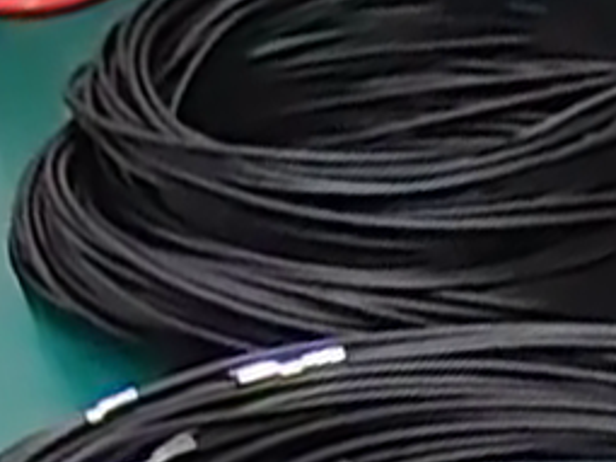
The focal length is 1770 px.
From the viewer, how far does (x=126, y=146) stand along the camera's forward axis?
62.4 cm

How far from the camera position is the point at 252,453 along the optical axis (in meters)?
0.536

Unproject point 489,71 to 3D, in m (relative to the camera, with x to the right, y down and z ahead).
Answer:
(0.076, -0.067, 0.742)

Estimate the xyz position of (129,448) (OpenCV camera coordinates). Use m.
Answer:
(-0.053, 0.065, 0.529)

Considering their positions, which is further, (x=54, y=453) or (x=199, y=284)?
(x=199, y=284)

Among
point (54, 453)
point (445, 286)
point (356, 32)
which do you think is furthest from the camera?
point (356, 32)

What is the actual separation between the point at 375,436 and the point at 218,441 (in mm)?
49

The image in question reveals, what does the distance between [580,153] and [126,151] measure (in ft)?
0.528

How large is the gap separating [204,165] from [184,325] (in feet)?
0.190

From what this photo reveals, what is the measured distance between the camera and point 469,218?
615mm

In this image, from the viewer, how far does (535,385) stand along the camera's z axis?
0.559 m

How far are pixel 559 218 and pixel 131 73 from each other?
160 millimetres

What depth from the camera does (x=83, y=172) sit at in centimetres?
63.8

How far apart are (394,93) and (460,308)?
18.2 centimetres

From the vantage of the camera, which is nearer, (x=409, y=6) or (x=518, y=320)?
(x=518, y=320)

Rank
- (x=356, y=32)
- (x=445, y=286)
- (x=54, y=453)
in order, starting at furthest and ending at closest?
(x=356, y=32) > (x=445, y=286) > (x=54, y=453)

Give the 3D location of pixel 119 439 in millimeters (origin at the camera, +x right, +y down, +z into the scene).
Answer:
(-56, 62, 534)

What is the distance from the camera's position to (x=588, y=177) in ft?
2.044

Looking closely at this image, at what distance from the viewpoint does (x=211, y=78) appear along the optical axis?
2.300 ft

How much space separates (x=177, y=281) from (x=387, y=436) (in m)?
0.098

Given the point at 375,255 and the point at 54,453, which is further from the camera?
the point at 375,255

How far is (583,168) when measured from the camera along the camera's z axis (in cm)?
62.4

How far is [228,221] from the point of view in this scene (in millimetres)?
607
